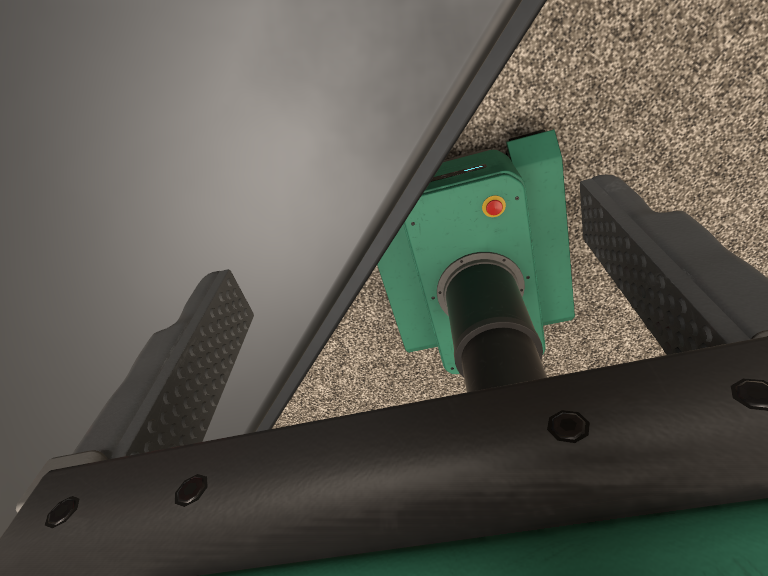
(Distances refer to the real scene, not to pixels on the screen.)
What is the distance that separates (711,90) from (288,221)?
116.5 centimetres

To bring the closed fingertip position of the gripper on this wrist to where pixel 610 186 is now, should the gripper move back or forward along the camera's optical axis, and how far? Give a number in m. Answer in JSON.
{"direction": "back", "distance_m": 0.024}

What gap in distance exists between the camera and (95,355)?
1.281ft

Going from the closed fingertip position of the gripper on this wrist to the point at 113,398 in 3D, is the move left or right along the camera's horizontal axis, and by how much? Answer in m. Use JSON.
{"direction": "left", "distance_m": 0.069}

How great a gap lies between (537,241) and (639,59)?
0.44m

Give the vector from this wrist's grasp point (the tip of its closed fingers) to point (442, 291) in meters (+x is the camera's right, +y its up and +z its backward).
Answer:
(0.127, -0.019, -0.930)

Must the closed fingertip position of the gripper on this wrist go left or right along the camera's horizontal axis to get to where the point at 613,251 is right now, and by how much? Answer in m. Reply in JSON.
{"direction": "right", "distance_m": 0.053}

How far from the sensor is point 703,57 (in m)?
1.03

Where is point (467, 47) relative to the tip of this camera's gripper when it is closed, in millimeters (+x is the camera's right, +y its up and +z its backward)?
(40, 122, -110)

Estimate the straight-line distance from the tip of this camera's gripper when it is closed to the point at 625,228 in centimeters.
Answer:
6.5

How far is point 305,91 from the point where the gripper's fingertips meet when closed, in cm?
16.9

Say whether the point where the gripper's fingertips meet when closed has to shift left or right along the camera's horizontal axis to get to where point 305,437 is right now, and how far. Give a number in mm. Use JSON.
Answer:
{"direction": "left", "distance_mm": 17}

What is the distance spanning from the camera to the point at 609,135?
112.6 centimetres

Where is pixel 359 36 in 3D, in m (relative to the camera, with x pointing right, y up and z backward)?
(-0.013, 0.138, -0.260)

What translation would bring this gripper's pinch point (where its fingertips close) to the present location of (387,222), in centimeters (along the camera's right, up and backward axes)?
(-0.3, 4.2, -23.3)

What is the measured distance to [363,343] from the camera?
1486mm

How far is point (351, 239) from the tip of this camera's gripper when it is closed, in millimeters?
179

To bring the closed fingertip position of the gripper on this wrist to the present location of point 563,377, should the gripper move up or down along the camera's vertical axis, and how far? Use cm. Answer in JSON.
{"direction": "down", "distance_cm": 2.3}

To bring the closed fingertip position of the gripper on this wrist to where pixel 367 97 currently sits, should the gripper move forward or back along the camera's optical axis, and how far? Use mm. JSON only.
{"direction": "forward", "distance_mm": 125}

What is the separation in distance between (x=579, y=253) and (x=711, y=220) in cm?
33.5
